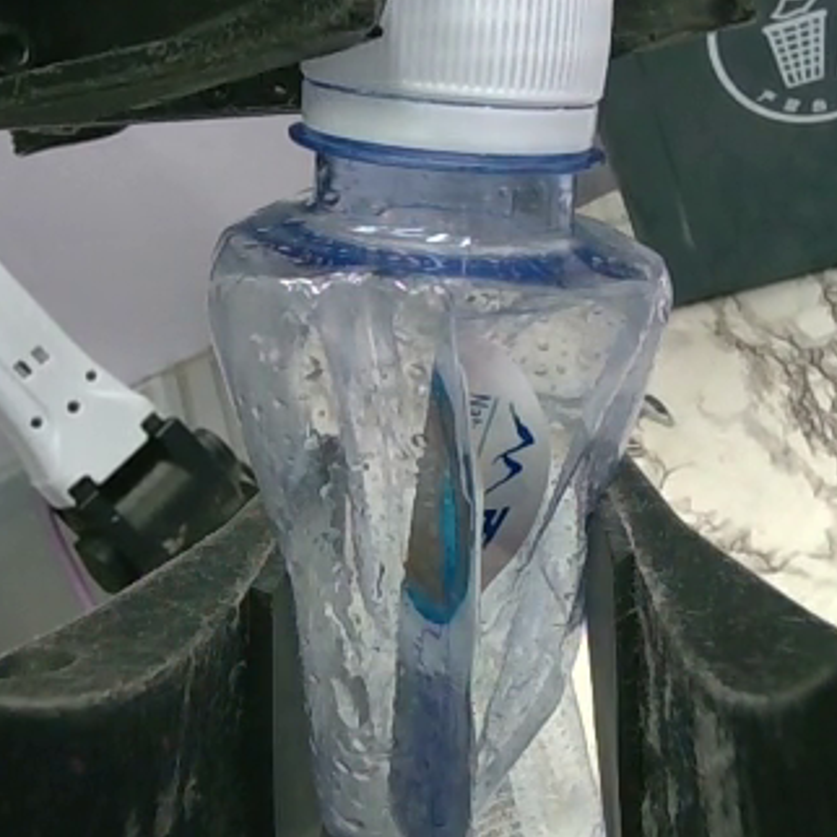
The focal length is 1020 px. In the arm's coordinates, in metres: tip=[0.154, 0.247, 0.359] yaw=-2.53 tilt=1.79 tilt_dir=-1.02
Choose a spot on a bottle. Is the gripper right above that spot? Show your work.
Bottle: pixel (435, 341)
Going straight down, the gripper lands at: (475, 463)
Error right in the image ~ 0.010 m (measured parallel to the ground, though from here the point appears left of the landing spot)
Error up in the image ~ -0.027 m (measured parallel to the ground, though from here the point appears above the landing spot)
Image right, in the arm's axes = (cos(yaw), sin(yaw)) = (cos(-2.53), sin(-2.53)) = (-0.819, -0.574)
Image up, in the arm's axes = (-sin(yaw), cos(yaw)) = (0.574, -0.819)
Move = error right * image right + error up * image up = 0.010 * (-0.819, -0.574) + (-0.027) * (0.574, -0.819) = (-0.024, 0.016) m
Goal = tip + move = (0.154, 0.247) + (-0.024, 0.016) = (0.130, 0.263) m
Length of the move = sqrt((-0.024)**2 + 0.016**2) = 0.029 m
Lined up (within 0.02 m)? 0.029 >= 0.02, so no
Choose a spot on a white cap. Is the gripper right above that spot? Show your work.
White cap: pixel (487, 61)
Going straight down, the gripper lands at: (475, 463)
Error right in the image ~ 0.022 m
Error up in the image ~ -0.016 m (measured parallel to the ground, though from here the point appears above the landing spot)
Image right, in the arm's axes = (cos(yaw), sin(yaw)) = (cos(-2.53), sin(-2.53)) = (-0.819, -0.574)
Image up, in the arm's axes = (-sin(yaw), cos(yaw)) = (0.574, -0.819)
Move = error right * image right + error up * image up = 0.022 * (-0.819, -0.574) + (-0.016) * (0.574, -0.819) = (-0.027, 0.000) m
Goal = tip + move = (0.154, 0.247) + (-0.027, 0.000) = (0.127, 0.247) m
Length of the move = sqrt((-0.027)**2 + 0.000**2) = 0.027 m
Lined up (within 0.02 m)? 0.027 >= 0.02, so no
